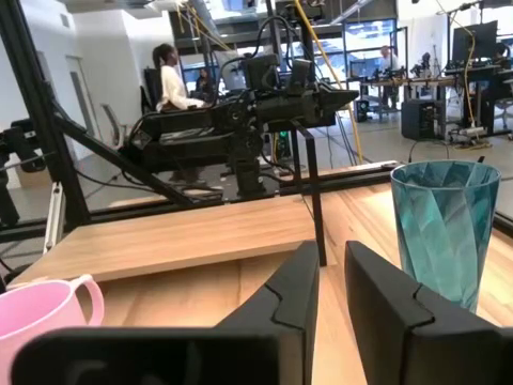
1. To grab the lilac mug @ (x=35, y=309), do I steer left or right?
Left
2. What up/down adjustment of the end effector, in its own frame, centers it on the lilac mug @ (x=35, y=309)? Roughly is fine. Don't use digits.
Six inches down
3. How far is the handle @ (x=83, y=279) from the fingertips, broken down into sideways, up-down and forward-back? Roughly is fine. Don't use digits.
Nine inches left, then six inches down, then eight inches forward
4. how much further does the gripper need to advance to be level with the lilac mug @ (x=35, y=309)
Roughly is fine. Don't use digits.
Seven inches
